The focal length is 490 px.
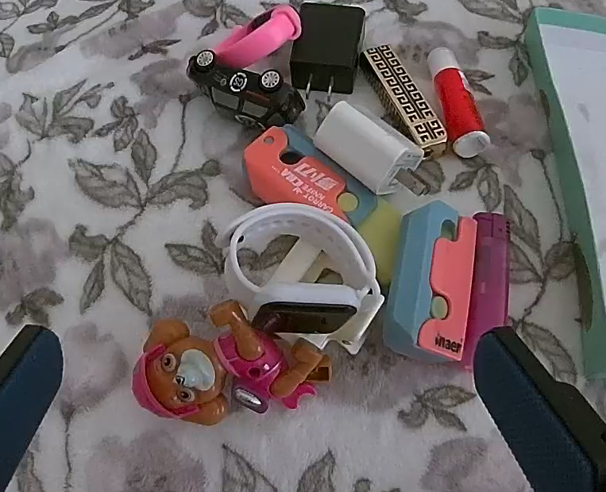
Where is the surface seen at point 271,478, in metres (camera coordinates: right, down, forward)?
(-0.012, 0.104, 0.199)

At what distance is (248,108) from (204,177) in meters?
0.046

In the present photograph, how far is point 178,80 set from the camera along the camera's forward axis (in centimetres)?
29.5

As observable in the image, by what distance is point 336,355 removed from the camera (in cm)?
22.2

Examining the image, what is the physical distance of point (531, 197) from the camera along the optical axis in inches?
9.86

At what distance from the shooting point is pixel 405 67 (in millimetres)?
292

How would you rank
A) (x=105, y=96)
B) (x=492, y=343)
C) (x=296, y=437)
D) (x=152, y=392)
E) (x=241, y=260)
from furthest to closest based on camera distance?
(x=105, y=96)
(x=241, y=260)
(x=296, y=437)
(x=152, y=392)
(x=492, y=343)

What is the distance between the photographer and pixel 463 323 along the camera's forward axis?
207 millimetres

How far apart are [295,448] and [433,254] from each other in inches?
4.13

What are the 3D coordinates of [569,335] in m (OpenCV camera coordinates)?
(0.135, 0.048, 0.218)

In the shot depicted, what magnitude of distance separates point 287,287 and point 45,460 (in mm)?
153

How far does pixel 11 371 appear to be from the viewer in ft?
0.273

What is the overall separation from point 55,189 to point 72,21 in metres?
0.169

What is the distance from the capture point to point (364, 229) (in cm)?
23.2

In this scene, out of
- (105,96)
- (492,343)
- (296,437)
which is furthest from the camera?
(105,96)

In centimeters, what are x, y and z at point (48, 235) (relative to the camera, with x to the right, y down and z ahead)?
(-14.5, -0.3, 25.3)

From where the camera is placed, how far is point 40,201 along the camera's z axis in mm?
263

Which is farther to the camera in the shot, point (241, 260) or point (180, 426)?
point (241, 260)

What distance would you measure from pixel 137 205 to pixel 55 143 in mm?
81

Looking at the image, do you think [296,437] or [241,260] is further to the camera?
[241,260]

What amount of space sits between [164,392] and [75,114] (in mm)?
200

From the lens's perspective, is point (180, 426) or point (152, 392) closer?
point (152, 392)

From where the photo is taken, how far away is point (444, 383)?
0.214 meters
